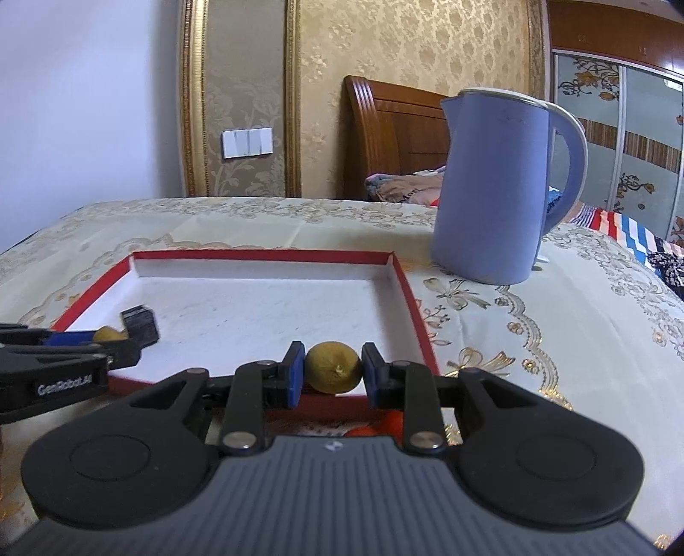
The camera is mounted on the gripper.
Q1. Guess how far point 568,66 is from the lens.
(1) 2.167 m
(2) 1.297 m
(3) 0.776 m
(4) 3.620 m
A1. 1

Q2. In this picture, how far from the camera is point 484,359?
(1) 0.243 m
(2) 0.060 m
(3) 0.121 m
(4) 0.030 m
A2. 1

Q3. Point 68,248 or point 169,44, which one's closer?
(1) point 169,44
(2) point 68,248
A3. 2

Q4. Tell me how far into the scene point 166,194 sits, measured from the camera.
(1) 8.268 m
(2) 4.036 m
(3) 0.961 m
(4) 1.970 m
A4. 3

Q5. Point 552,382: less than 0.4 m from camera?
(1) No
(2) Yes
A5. 2

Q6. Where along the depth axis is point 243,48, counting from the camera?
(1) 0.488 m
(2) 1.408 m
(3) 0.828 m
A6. 3

